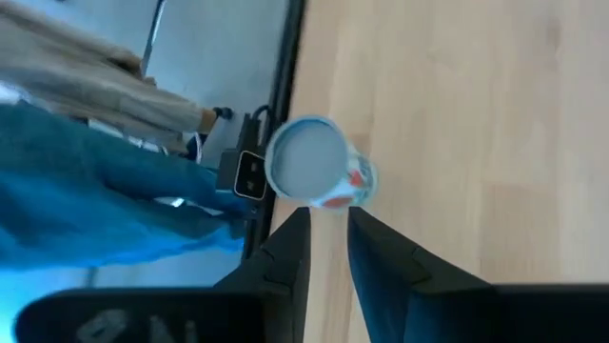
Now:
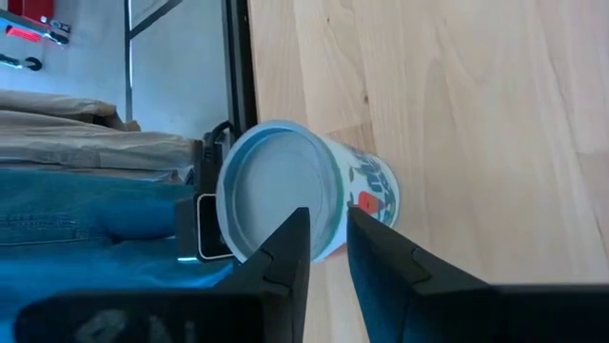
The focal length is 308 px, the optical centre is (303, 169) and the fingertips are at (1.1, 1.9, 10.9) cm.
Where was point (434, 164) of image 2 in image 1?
[402, 172]
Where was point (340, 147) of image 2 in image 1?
[352, 145]
